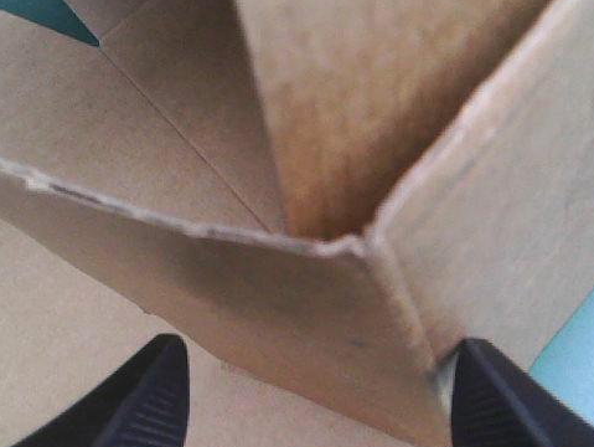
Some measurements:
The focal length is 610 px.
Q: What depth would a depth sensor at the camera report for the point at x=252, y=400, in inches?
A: 9.6
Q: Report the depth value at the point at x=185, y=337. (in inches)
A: 10.4
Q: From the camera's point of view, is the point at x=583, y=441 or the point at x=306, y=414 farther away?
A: point at x=306, y=414
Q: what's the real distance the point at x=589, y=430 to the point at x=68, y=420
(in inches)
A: 2.9
